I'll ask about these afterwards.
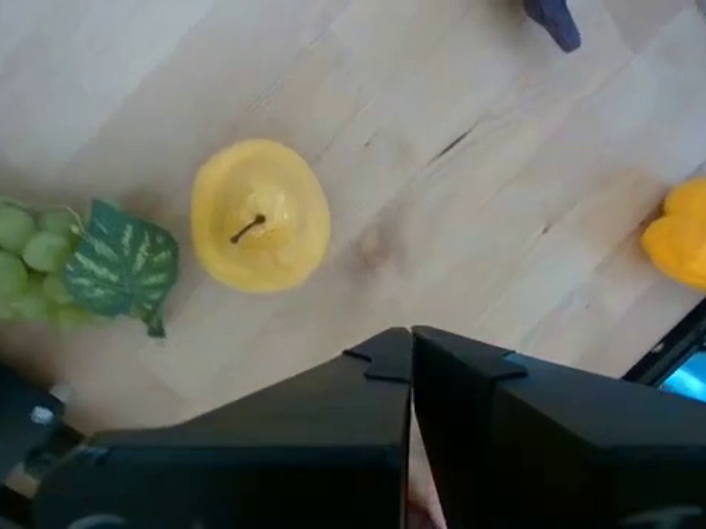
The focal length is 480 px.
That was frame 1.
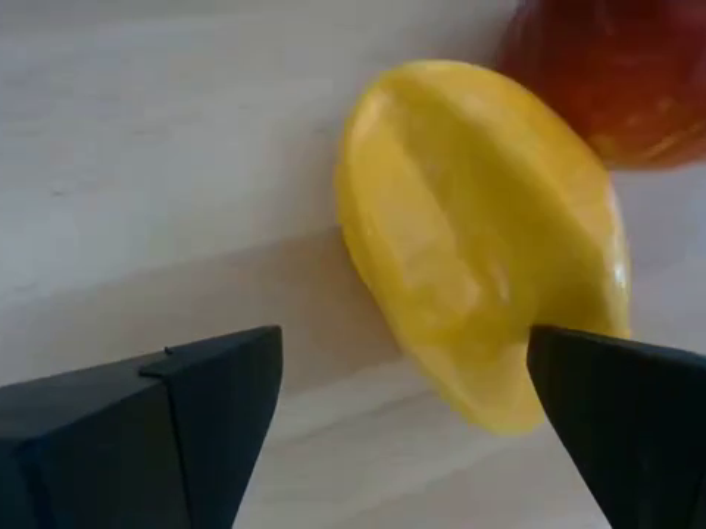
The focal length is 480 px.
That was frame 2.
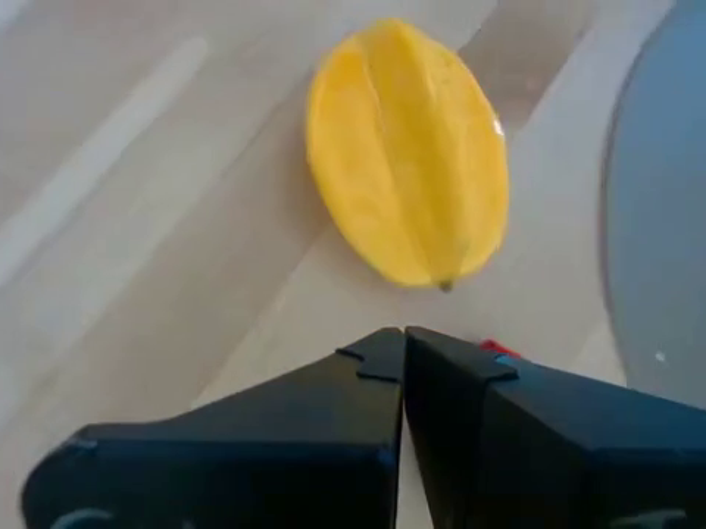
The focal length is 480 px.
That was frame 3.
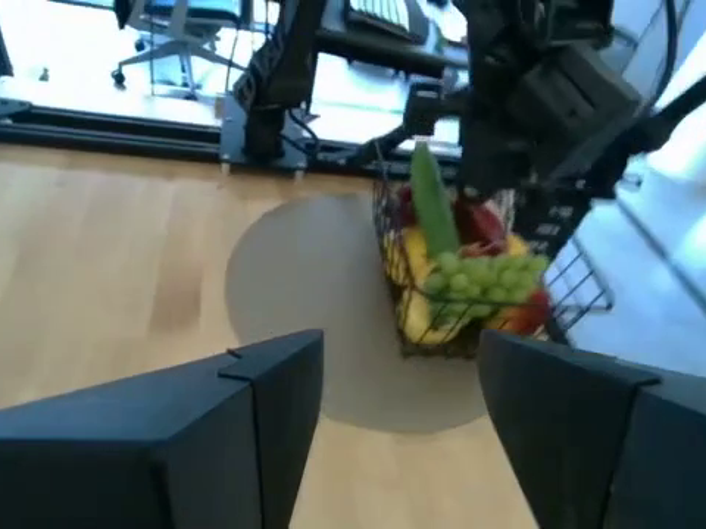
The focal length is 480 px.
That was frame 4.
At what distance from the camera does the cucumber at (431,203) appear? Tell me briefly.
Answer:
The cucumber at (431,203) sits about 0.550 m away.
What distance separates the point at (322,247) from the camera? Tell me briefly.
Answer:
Maybe 0.648 m.
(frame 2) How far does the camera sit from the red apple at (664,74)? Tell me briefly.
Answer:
The red apple at (664,74) sits about 0.103 m away.
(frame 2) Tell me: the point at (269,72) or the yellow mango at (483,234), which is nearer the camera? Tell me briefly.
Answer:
Closer: the yellow mango at (483,234)
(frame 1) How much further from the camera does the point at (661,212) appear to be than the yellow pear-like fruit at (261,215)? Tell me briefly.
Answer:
Depth difference is 0.134 m.
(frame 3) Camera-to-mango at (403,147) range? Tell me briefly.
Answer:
Close to 0.170 m.
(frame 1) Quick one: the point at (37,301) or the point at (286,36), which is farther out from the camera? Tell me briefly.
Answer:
The point at (286,36) lies farther out.
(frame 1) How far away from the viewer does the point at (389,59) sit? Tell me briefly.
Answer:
Roughly 0.271 m from the viewpoint.
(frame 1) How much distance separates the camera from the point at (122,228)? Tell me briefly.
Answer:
I'd say 0.225 m.
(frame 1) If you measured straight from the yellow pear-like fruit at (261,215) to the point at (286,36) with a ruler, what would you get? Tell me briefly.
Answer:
Estimated: 0.116 m.
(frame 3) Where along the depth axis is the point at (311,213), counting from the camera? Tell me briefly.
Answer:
The camera is 0.207 m from the point at (311,213).
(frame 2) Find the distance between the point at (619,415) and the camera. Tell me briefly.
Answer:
About 0.077 m from the camera.
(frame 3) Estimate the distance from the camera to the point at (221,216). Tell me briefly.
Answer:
Roughly 0.196 m.
